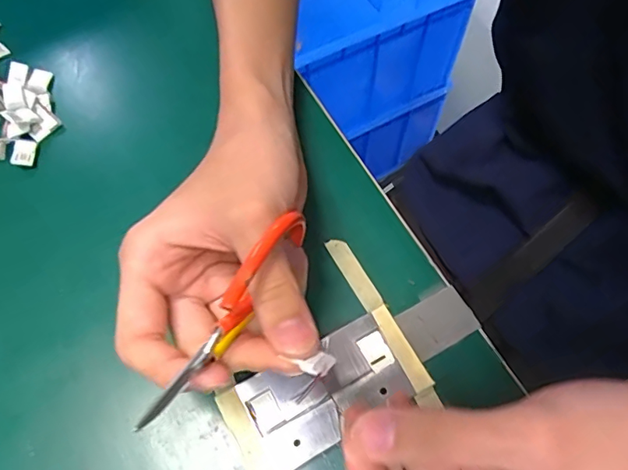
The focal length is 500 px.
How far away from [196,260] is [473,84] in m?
0.92

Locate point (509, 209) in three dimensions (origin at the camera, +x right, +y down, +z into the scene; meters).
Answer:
(0.162, -0.021, 0.410)

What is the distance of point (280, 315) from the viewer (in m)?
0.20

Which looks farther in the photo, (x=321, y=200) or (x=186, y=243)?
(x=321, y=200)

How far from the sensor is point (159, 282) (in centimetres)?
21.6

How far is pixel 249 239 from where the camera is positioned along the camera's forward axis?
209 millimetres

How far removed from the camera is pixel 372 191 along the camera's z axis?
0.32 m

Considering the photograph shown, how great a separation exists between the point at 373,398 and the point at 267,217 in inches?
4.30

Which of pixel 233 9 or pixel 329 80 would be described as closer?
pixel 233 9

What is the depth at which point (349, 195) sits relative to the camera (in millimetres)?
312

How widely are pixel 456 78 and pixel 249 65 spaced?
82.0 centimetres

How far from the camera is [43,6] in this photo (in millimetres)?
410

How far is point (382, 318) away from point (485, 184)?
21.4 cm

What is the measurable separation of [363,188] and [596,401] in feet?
0.60

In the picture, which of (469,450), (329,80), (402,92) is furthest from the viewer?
(402,92)

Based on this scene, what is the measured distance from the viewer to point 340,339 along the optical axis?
264 millimetres

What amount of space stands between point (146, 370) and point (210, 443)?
0.252ft

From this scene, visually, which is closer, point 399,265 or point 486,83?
point 399,265

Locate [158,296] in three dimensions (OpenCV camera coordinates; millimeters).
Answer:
(-64, 26, 214)

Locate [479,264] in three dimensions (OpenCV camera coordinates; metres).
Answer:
(0.138, 0.025, 0.412)

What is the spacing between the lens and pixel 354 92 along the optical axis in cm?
90.6

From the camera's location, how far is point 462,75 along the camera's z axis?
39.21 inches

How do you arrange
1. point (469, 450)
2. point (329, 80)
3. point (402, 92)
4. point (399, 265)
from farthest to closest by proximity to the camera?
point (402, 92) > point (329, 80) > point (399, 265) > point (469, 450)
